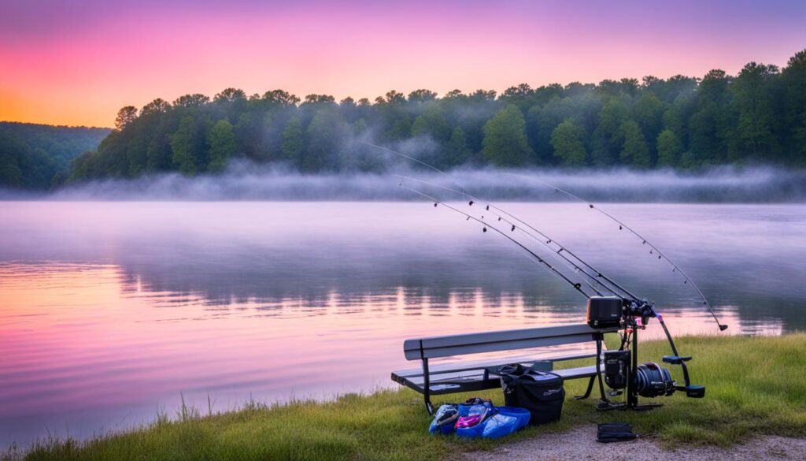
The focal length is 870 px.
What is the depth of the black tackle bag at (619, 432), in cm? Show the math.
Endpoints: (596, 437), (637, 434)
Real size ≈ 34.5 cm
Size in pixels = sqrt((637 - 596)^2 + (437 - 434)^2) = 41 px
Distance = focal length * real size / size in pixels = 870 * 34.5 / 41 = 732.1 cm
